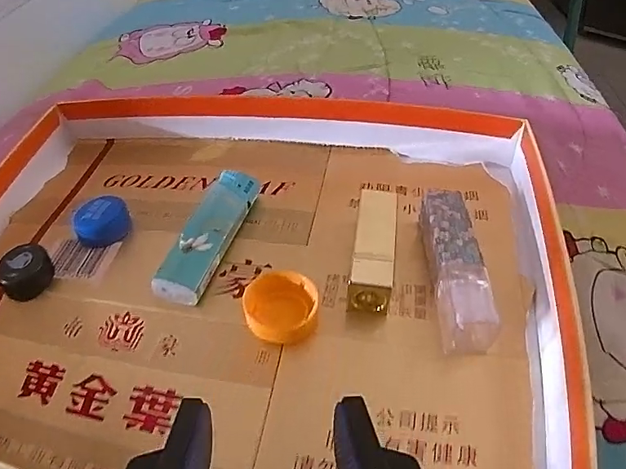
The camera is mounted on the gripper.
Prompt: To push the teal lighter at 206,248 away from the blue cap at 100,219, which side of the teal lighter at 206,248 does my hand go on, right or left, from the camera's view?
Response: left

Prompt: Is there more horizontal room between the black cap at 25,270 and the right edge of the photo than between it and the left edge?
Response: yes

